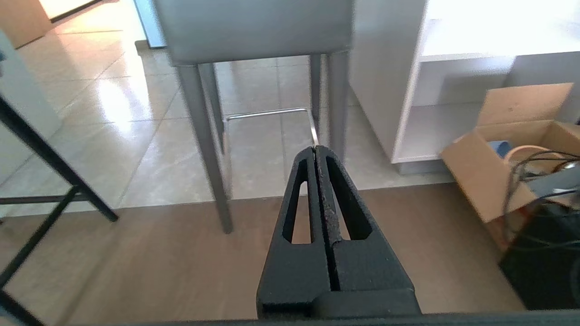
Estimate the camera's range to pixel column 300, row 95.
Pixel column 300, row 95 sits about 1628 mm away.
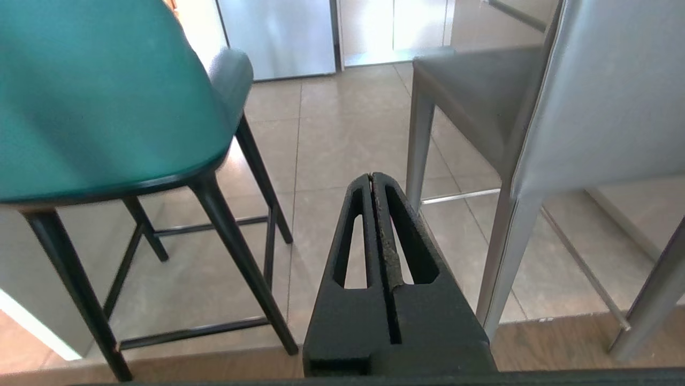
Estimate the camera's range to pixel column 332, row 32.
Pixel column 332, row 32 sits about 2025 mm away.
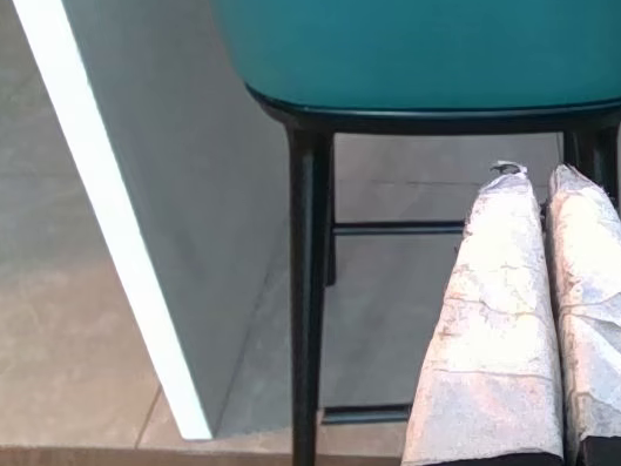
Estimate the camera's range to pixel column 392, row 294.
Pixel column 392, row 294 sits about 1251 mm away.
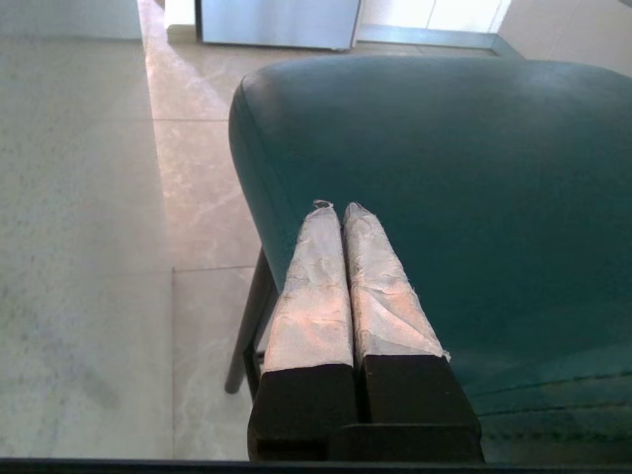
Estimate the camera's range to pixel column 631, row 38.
Pixel column 631, row 38 sits about 1443 mm away.
